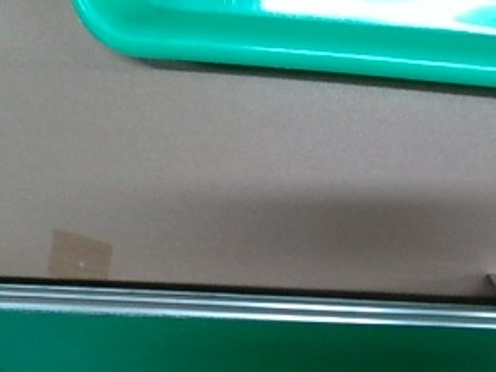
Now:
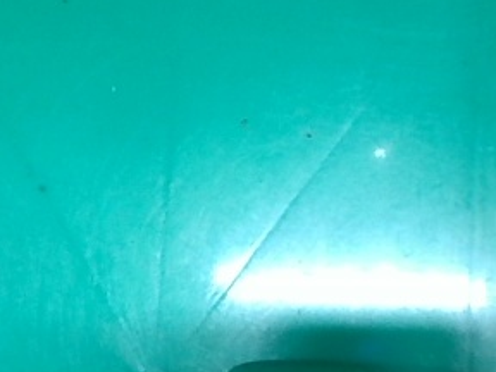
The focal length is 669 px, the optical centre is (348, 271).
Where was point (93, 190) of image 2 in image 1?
out of view
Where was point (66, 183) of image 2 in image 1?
out of view
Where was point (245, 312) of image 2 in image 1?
out of view
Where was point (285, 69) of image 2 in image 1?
out of view
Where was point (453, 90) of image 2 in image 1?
out of view
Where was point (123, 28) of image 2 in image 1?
out of view
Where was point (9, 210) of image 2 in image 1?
out of view
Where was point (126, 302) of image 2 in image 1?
out of view
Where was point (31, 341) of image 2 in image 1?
out of view
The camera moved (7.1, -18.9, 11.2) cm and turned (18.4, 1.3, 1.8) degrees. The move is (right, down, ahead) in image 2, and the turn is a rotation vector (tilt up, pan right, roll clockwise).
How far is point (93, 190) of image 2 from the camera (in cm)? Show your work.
Match in image 1: out of view, so can't triangulate
Estimated depth: about 20.3 cm
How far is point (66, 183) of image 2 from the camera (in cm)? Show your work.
Match in image 1: out of view, so can't triangulate
Estimated depth: about 20.4 cm
